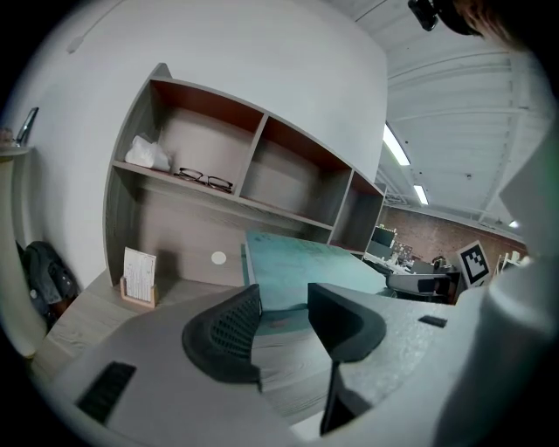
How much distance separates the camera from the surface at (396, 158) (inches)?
63.7 inches, roughly.
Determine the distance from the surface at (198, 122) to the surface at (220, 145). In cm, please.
Straight line: 10.0 centimetres.
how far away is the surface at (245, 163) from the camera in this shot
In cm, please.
About 26.4 centimetres from the camera.
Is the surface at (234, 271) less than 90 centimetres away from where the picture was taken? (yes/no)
Yes.
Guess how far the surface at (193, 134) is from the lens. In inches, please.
Roughly 11.8 inches from the viewpoint.
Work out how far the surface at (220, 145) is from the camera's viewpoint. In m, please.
Depth: 0.339 metres.
